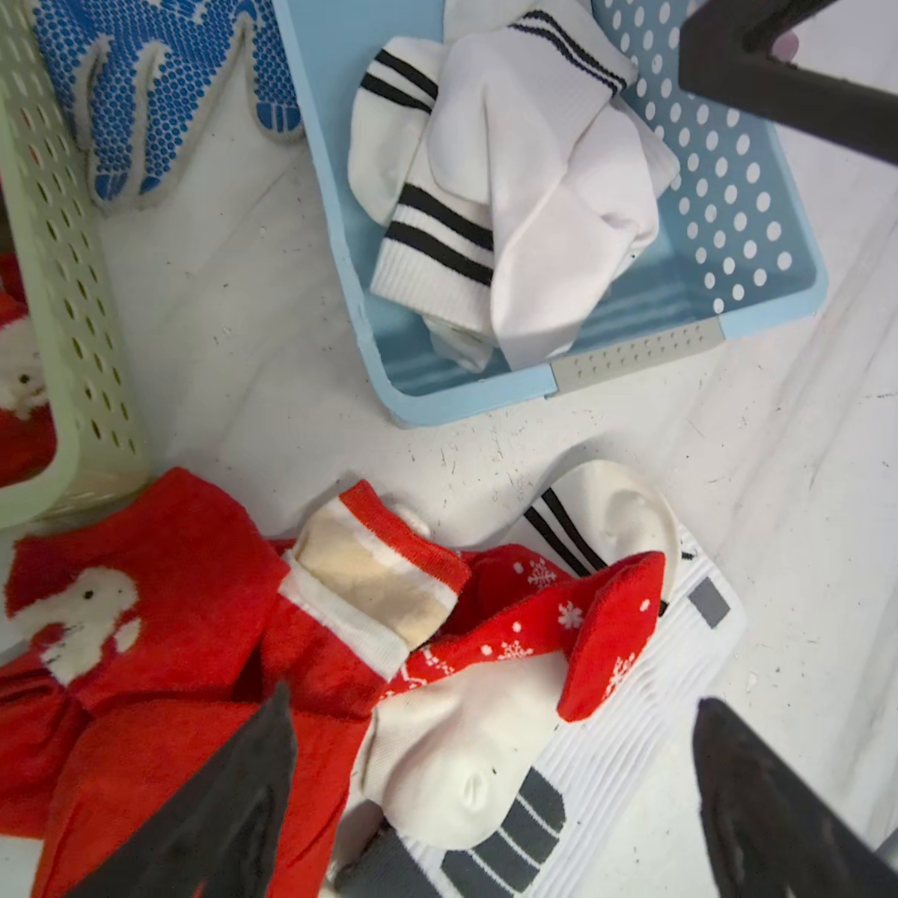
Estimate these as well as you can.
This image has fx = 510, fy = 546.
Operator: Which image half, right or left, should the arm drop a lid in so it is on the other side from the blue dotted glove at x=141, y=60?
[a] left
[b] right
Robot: b
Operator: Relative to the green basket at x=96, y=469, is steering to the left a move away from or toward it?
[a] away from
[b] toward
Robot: b
